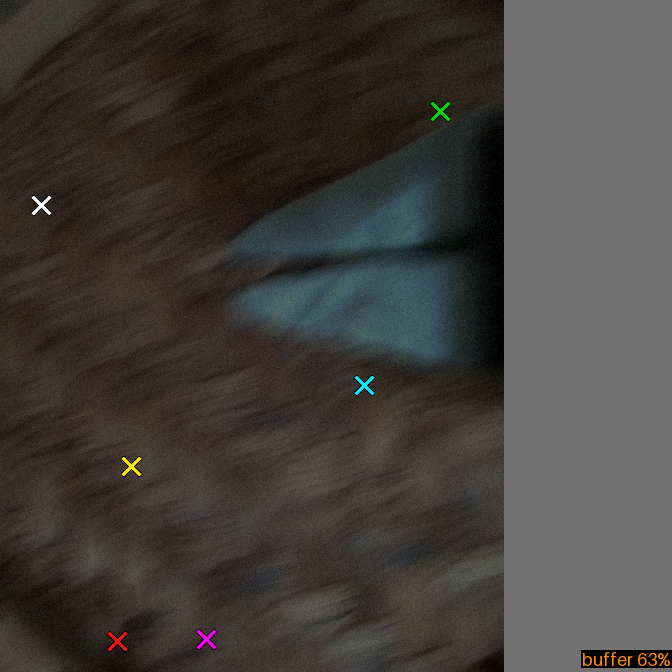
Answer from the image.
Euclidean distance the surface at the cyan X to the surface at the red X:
11.2 centimetres
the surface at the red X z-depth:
14.5 centimetres
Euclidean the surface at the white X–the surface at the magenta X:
16.1 centimetres
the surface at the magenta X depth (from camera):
14.7 centimetres
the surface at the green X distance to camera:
15.6 centimetres
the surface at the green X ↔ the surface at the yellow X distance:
16.5 centimetres
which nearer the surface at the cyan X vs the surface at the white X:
The surface at the cyan X
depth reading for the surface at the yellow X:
15.3 centimetres
